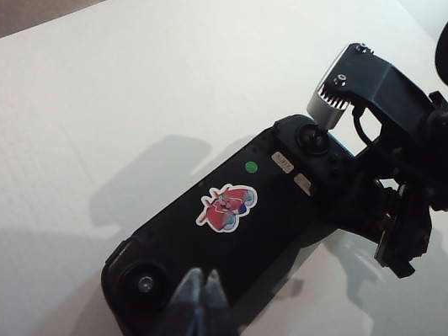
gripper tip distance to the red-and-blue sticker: 19.7 centimeters
